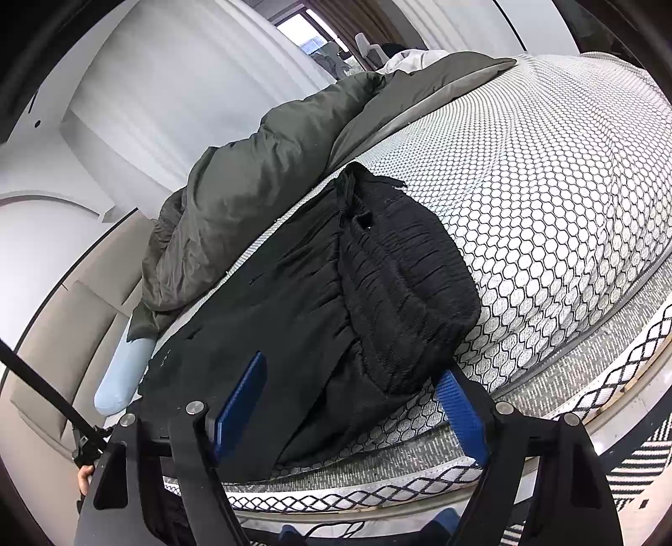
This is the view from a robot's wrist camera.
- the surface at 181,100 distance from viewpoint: 118.4 centimeters
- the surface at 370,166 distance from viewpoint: 44.1 centimeters
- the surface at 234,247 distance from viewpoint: 67.7 centimeters
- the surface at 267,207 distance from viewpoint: 61.9 centimeters
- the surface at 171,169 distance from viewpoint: 152.6 centimeters
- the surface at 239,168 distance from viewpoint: 58.7 centimeters
